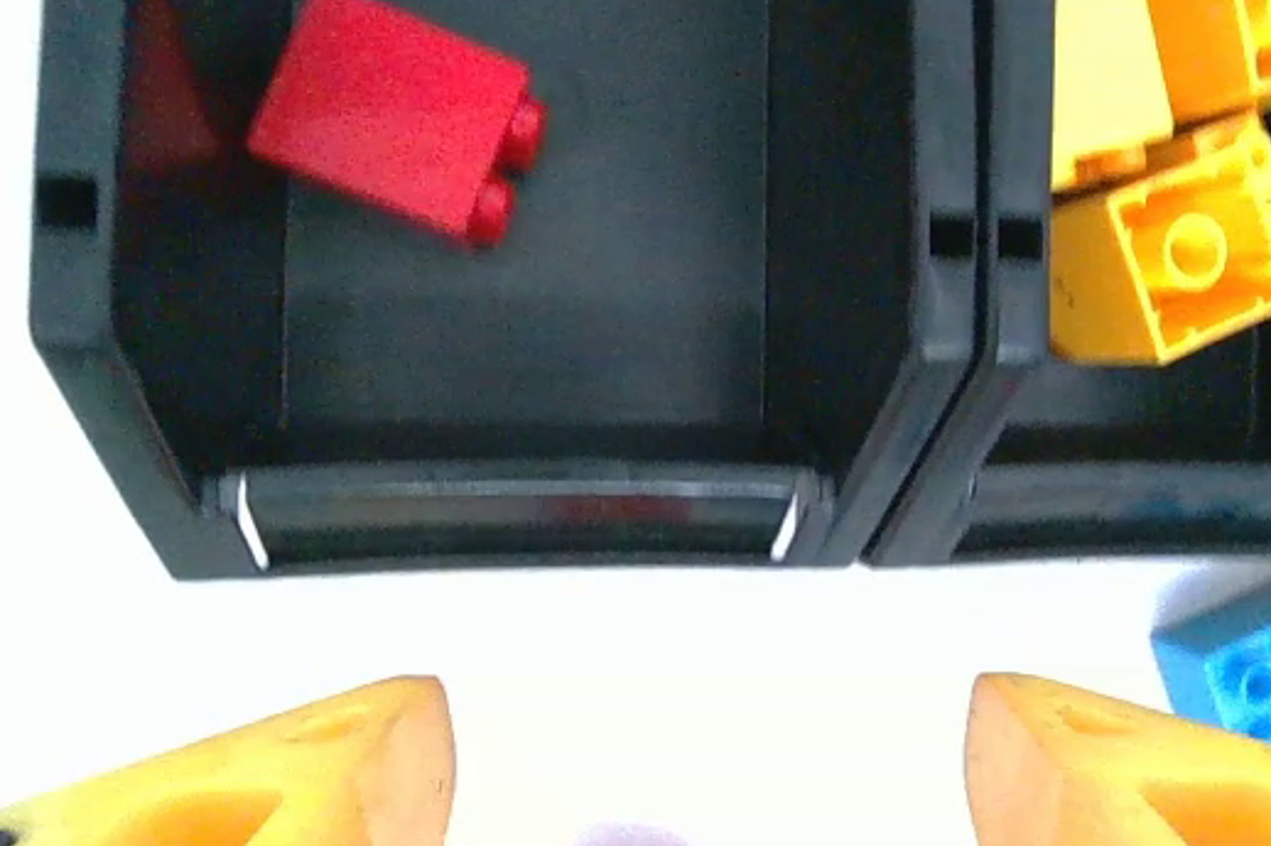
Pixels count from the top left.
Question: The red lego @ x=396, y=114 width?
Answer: 3.3 cm

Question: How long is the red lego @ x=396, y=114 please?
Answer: 4.6 cm

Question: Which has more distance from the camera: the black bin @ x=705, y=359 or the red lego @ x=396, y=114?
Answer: the black bin

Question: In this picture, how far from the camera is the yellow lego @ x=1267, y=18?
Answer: 18.8 cm

